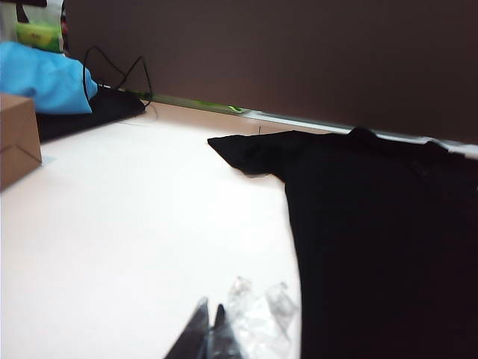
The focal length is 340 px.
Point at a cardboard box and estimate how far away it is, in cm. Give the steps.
Position in the image: (17, 137)
Opposite edges: (21, 96), (21, 178)
Apparent size = 178 - 96 = 82 px
Actual size ~ 9.9 cm
Distance from the camera = focal length * actual size / apparent size = 340 * 9.9 / 82 = 41.0 cm
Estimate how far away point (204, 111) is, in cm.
75.6
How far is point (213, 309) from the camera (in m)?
0.29
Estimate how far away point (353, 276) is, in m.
0.34
